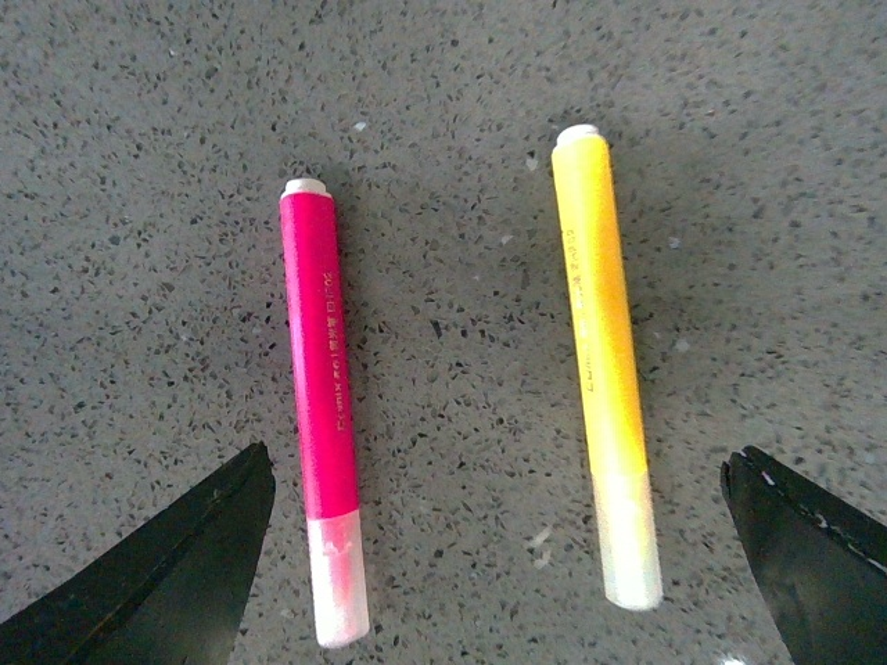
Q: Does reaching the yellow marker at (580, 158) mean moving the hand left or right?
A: right
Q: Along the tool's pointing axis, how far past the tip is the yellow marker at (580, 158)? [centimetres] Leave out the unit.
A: 7.6
